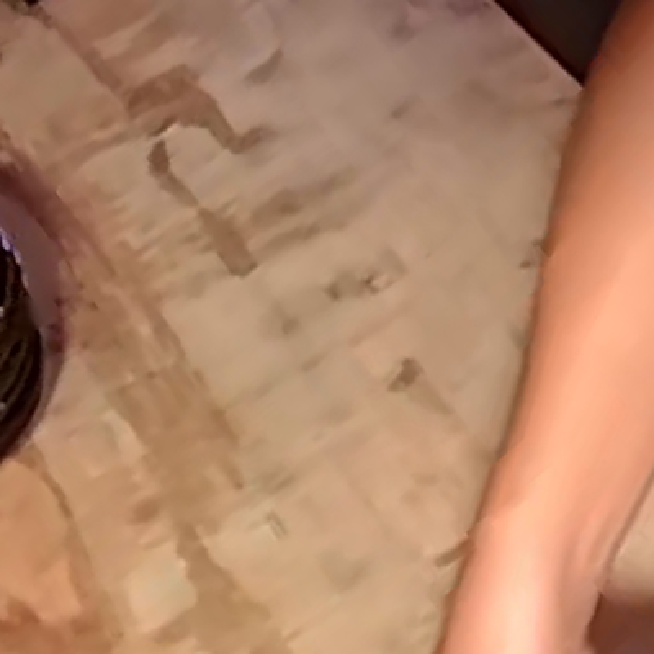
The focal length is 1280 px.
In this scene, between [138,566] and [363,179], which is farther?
[363,179]

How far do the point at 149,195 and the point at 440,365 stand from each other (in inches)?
9.70

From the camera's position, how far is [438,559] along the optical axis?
765 mm

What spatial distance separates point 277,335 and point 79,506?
16.5cm

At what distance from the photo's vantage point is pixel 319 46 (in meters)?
0.985

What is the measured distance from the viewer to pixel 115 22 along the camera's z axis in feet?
3.306

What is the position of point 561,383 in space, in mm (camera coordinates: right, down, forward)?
(81, 19, 451)

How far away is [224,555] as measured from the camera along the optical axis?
758 mm

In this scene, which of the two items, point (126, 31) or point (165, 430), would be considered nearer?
point (165, 430)

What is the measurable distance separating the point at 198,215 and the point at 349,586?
0.288 m

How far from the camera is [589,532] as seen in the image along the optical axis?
0.449 meters

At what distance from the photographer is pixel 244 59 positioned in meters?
0.979

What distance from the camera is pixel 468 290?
2.795 ft

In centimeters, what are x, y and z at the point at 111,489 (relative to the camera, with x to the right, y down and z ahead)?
(-13.1, 9.8, 78.8)

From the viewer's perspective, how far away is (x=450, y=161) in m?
0.918

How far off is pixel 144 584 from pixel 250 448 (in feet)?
0.337

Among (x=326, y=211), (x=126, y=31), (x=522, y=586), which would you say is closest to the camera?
(x=522, y=586)

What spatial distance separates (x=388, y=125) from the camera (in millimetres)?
943

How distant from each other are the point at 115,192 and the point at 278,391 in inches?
8.21

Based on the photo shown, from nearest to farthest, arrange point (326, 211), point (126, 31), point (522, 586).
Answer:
point (522, 586)
point (326, 211)
point (126, 31)

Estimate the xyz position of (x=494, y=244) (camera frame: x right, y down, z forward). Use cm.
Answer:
(11.3, -5.6, 87.0)

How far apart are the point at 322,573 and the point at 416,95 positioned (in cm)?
37.8
